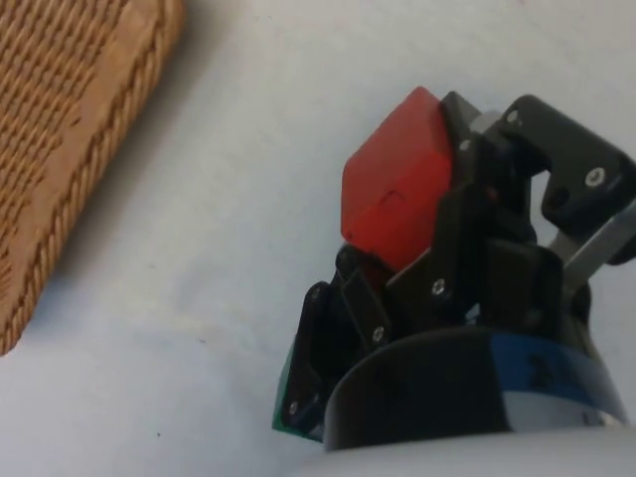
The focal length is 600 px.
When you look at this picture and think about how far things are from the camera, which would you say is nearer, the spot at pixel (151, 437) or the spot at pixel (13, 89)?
spot at pixel (13, 89)
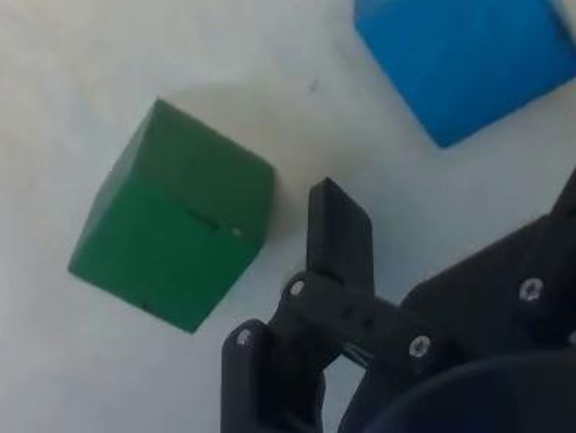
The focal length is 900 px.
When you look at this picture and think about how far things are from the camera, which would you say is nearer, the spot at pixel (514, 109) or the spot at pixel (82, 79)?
spot at pixel (514, 109)
